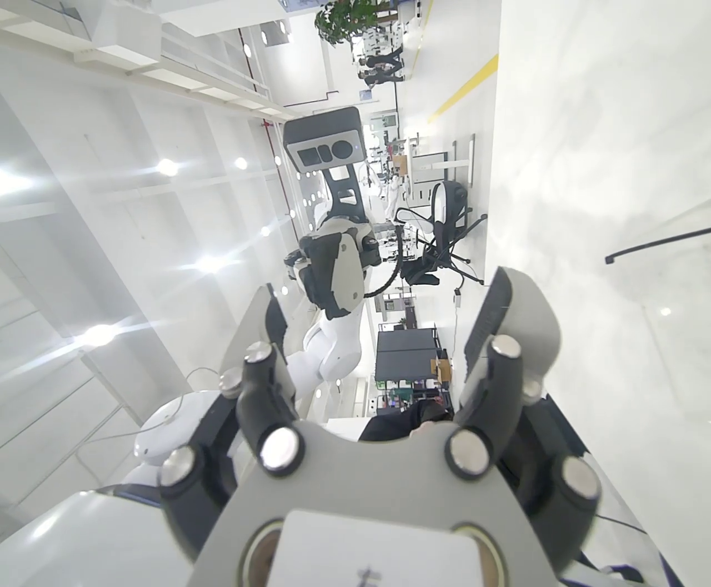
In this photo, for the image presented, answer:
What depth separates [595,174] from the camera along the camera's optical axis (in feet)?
0.676

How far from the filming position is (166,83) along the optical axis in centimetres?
426.6

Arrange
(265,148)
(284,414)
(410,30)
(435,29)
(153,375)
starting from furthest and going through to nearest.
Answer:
1. (265,148)
2. (410,30)
3. (153,375)
4. (435,29)
5. (284,414)

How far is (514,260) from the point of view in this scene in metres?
0.360

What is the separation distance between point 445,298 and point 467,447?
4549 mm

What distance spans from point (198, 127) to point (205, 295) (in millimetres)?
3167

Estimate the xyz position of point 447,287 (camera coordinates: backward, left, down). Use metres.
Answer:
(-4.162, -1.183, 0.222)

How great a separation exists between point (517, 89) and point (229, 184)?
5.968 m

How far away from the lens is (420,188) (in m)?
3.372

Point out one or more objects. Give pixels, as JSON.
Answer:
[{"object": "single black tie", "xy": [650, 243]}]

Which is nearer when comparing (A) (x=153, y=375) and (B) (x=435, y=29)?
(B) (x=435, y=29)

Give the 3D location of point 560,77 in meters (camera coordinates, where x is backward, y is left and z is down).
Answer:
(-0.240, -0.178, -0.191)

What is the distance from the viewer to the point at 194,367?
169.44 inches

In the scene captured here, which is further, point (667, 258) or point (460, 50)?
point (460, 50)

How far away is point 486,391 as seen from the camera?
68 millimetres

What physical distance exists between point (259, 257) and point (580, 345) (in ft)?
20.135

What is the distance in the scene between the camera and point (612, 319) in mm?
199

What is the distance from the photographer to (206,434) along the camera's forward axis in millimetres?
72
